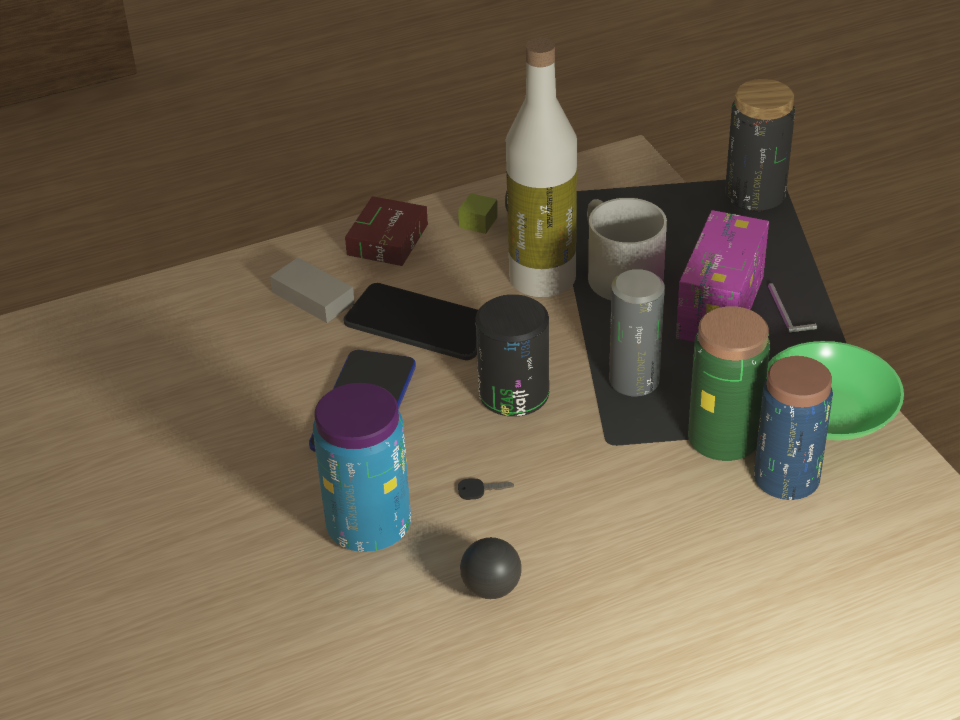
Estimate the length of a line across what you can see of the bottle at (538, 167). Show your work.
Actual span: about 7.5 cm
Edge pixels: (506, 167), (576, 167)
Span in pixels = 576 - 506 = 70 px
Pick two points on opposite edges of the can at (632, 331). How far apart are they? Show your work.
Actual span: about 5.2 cm
Edge pixels: (610, 331), (661, 333)
Span in pixels = sqrt((661 - 610)^2 + (333 - 331)^2) = 51 px
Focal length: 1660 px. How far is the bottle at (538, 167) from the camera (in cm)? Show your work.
Depth = focal length * actual span / span in pixels = 1660 * 7.5 / 70 = 177.9 cm
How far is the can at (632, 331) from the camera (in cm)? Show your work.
Depth = focal length * actual span / span in pixels = 1660 * 5.2 / 51 = 169.3 cm
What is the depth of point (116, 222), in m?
3.300
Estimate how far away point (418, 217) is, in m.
1.936
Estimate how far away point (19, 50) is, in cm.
356.5
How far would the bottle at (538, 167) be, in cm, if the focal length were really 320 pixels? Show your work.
Depth = focal length * actual span / span in pixels = 320 * 7.5 / 70 = 34.3 cm
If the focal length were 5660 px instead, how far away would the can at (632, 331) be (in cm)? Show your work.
Depth = focal length * actual span / span in pixels = 5660 * 5.2 / 51 = 577.1 cm
